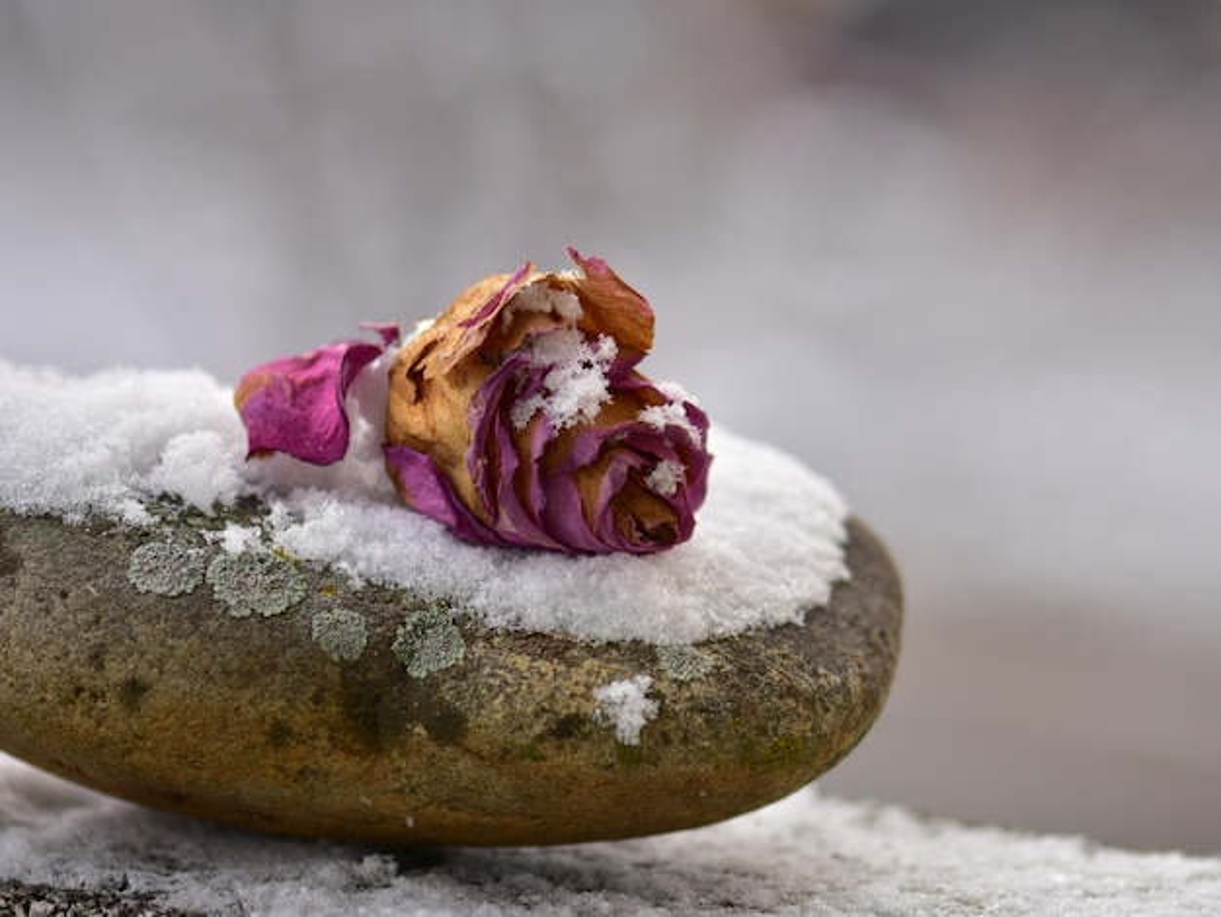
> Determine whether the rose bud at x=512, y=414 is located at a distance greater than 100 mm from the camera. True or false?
true
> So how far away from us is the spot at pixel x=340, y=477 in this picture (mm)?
approx. 284 mm
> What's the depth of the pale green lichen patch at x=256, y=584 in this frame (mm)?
approx. 261 mm
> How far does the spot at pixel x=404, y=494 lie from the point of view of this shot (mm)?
approx. 281 mm
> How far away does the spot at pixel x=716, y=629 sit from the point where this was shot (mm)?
approx. 268 mm
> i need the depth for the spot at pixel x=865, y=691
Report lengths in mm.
approx. 275 mm
